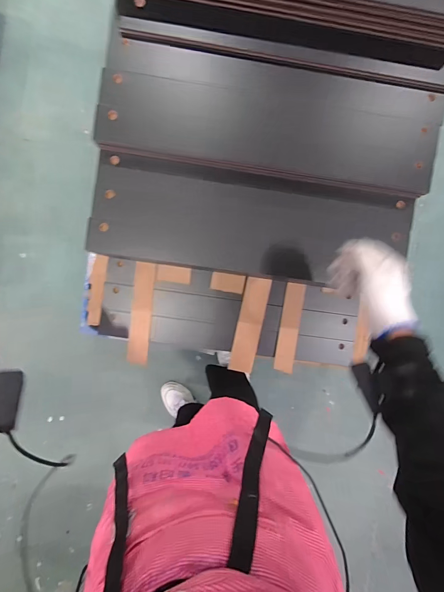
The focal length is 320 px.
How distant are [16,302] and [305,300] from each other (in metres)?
1.114

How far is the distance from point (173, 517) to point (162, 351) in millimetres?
864

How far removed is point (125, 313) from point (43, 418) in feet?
2.632

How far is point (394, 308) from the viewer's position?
1.370ft

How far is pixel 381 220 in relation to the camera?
63.6 cm

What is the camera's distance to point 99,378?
1.299 metres

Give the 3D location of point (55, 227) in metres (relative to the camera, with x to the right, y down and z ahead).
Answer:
(-0.643, -0.263, 1.249)

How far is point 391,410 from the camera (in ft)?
1.319

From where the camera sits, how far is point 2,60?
1.193 meters

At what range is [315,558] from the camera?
42.1cm

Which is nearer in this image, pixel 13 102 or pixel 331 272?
pixel 331 272

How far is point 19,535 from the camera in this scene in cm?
122.6

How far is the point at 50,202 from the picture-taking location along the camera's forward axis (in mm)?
1234

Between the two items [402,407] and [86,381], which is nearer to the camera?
[402,407]

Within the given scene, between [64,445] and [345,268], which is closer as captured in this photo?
[345,268]

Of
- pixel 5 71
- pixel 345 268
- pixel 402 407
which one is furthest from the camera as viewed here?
pixel 5 71

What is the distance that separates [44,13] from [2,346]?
1.254 m

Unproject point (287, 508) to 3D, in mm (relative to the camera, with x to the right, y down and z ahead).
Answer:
(96, 313, 478)

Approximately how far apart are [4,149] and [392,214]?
1344 mm

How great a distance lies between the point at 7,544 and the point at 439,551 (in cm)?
152.7

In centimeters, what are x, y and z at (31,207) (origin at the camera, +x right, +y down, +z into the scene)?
(-72.3, -33.7, 123.3)

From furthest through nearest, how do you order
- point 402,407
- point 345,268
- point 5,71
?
point 5,71
point 345,268
point 402,407

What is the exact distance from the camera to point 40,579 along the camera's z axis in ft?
3.779
